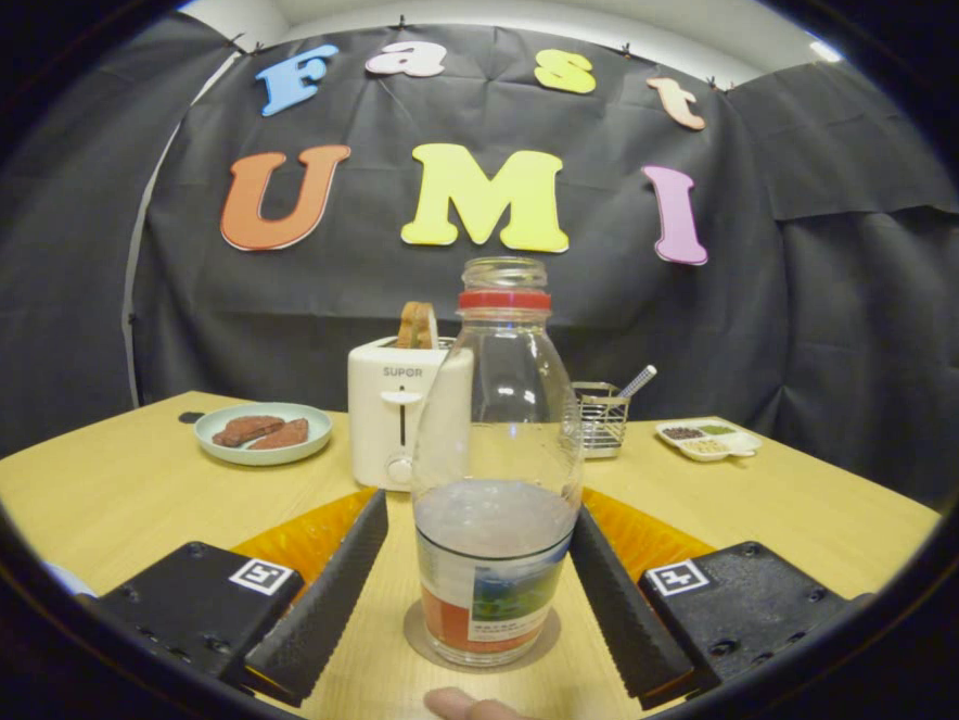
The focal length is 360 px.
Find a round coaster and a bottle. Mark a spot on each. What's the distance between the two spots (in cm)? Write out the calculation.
Round coaster: at (413, 617), depth ≈ 14.7 cm
Bottle: at (500, 454), depth ≈ 10.4 cm
Gap across the image ≈ 14.3 cm
Depth gap = 14.7 − 10.4 = 4.3 cm
Distance = √(gap across the image² + depth gap²) = √(14.3² + 4.3²) = 14.9 cm
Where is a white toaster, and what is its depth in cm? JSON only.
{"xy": [394, 369], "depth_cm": 30.6}
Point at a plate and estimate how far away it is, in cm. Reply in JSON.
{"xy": [741, 443], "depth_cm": 42.0}
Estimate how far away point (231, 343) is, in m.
0.64
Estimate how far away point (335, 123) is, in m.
0.64
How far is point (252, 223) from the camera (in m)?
0.63
